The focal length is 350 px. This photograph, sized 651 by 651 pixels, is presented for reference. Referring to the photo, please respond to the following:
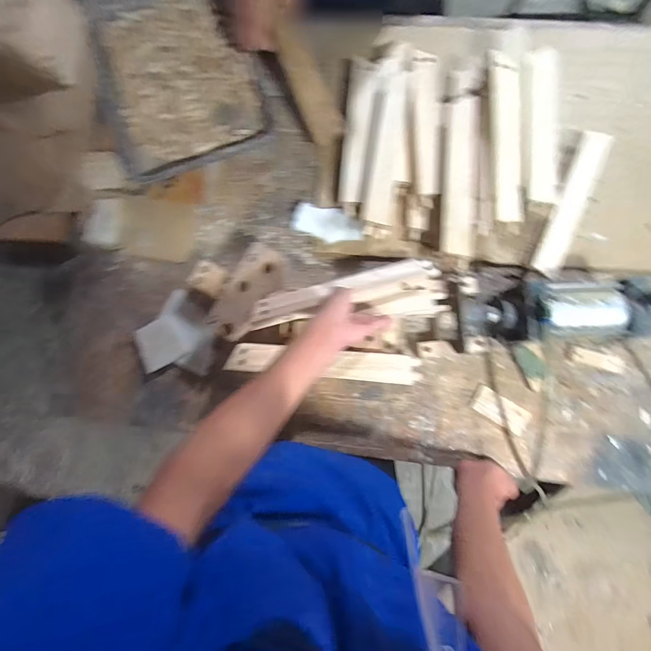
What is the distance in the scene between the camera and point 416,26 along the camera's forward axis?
74.3 cm

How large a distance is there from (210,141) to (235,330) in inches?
15.46

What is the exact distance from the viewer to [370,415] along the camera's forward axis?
0.628 m

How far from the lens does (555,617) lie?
1181 millimetres

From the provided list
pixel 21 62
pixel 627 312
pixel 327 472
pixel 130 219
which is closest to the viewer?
pixel 327 472

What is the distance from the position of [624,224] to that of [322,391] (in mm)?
639

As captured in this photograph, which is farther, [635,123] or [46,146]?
[46,146]

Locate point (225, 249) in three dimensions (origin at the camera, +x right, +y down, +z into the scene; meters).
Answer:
(-0.192, -0.146, 0.679)

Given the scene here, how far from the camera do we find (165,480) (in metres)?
0.306

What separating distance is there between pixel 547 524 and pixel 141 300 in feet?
4.595

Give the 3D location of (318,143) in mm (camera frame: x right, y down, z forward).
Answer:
(-13, -349, 679)

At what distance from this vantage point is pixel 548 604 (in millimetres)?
1188

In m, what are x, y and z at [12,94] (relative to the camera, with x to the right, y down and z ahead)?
(-1.312, -0.969, 1.484)

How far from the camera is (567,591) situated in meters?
1.185

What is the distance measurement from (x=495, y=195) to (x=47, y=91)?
6.108 ft

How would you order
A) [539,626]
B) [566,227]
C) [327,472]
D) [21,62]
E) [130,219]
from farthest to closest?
[21,62]
[539,626]
[130,219]
[566,227]
[327,472]

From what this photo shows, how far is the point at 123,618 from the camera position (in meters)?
0.182

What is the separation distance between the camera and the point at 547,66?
0.642 metres

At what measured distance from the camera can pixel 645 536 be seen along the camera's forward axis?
1.156 metres

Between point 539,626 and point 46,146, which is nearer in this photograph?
point 539,626

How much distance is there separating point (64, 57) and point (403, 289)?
1876 millimetres

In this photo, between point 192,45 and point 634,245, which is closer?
point 634,245

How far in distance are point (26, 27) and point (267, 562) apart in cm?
201.3
